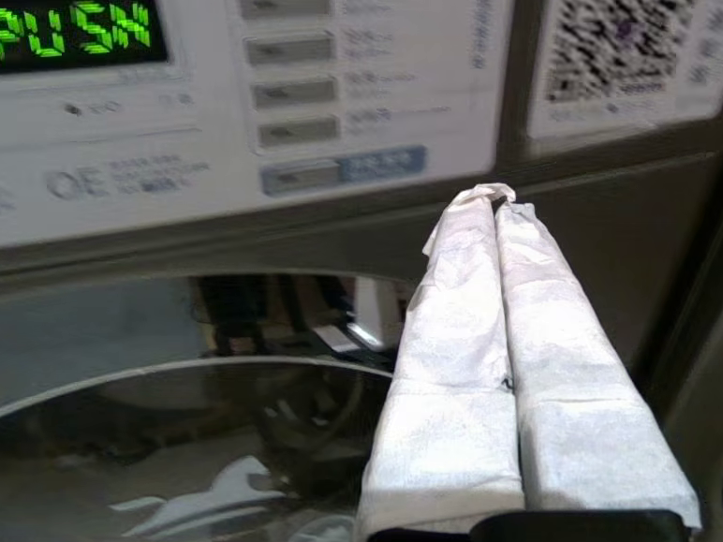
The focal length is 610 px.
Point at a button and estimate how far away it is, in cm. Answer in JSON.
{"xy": [301, 91], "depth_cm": 19.9}
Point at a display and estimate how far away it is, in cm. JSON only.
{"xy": [6, 32], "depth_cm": 15.8}
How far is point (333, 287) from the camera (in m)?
0.269
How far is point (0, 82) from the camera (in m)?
0.166
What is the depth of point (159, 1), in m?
0.166
